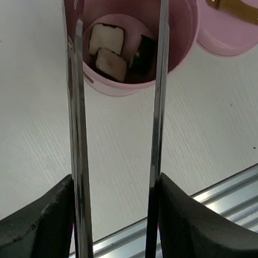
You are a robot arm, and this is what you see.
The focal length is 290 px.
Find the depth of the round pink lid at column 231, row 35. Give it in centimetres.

About 37.6 centimetres from the camera.

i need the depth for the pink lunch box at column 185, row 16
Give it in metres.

0.258 metres or so.

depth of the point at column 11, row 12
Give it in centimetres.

Depth: 36.2 centimetres.

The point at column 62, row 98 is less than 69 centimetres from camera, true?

Yes.

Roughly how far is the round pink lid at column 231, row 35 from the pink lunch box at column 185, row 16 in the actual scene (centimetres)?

approx 14.4 centimetres

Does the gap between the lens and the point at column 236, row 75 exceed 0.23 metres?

Yes.

